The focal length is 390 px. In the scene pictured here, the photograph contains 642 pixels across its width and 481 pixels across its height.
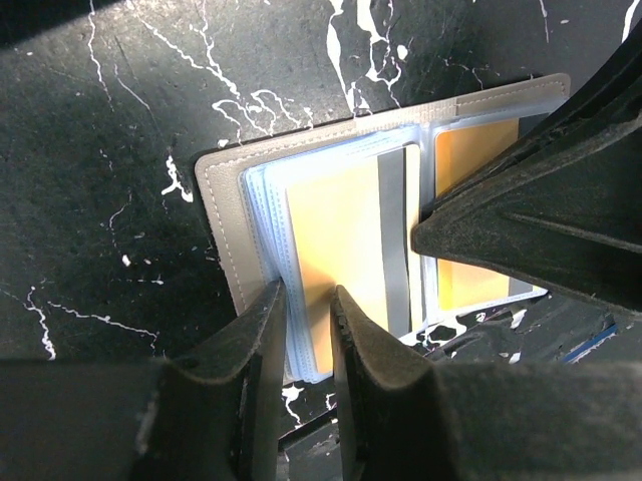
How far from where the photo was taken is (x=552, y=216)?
0.125 m

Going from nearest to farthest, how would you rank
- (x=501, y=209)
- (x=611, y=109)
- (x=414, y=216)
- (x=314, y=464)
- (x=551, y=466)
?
(x=551, y=466), (x=611, y=109), (x=501, y=209), (x=414, y=216), (x=314, y=464)

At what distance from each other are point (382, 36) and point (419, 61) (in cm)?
1.8

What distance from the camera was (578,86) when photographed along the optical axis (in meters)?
0.178

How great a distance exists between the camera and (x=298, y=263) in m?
0.144

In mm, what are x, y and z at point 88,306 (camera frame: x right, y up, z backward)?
(-75, -21, -131)

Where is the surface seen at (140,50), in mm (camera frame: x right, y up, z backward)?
(-49, 55, -110)

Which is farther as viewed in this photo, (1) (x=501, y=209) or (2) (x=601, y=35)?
(2) (x=601, y=35)

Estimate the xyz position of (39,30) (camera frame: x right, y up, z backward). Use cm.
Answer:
(-7.1, 5.5, -10.1)

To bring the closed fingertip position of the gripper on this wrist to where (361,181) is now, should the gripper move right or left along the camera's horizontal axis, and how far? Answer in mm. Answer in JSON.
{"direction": "right", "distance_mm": 19}

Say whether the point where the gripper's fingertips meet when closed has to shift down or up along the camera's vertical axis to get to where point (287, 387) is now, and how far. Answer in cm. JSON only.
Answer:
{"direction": "down", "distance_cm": 4.6}

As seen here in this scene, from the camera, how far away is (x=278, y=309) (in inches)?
4.50

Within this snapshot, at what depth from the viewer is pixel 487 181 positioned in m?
0.134

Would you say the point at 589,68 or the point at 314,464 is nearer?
the point at 589,68

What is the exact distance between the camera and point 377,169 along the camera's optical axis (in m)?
0.144

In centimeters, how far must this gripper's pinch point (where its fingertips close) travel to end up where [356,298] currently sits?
2.2

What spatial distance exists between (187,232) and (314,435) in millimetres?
129

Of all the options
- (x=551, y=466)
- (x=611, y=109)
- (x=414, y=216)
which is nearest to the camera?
(x=551, y=466)

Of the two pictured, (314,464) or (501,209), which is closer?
(501,209)

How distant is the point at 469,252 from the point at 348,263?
1.77 inches

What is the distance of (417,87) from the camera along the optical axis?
5.82 inches

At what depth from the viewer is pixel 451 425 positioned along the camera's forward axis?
31mm

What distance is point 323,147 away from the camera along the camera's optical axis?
14.0 centimetres

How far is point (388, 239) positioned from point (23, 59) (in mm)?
128

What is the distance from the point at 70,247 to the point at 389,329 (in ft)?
0.422

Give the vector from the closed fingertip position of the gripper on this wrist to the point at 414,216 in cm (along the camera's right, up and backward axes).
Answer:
(4.3, 2.9, -0.9)

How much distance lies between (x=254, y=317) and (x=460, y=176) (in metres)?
0.106
